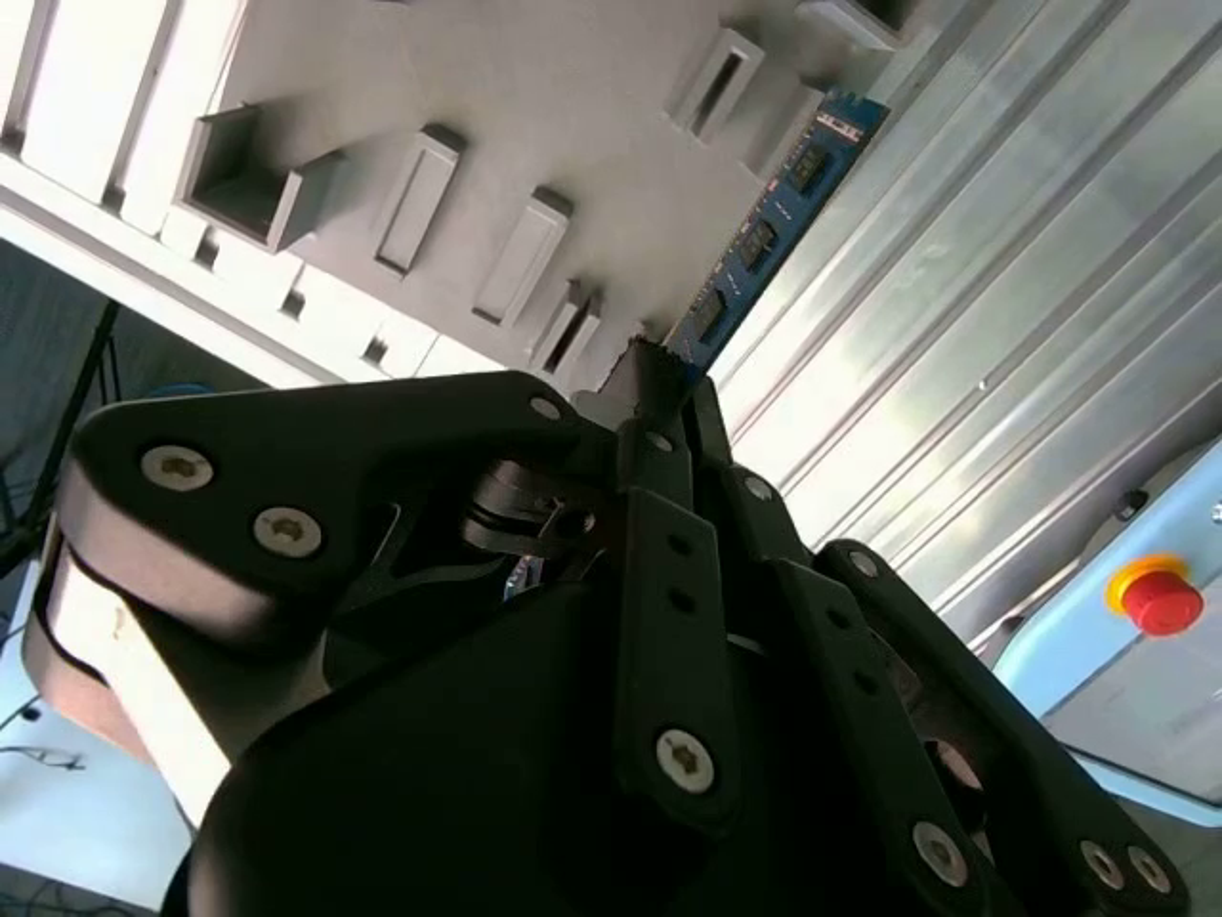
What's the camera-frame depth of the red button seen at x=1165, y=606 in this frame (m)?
about 0.332 metres

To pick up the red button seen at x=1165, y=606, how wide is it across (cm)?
about 2.9 centimetres

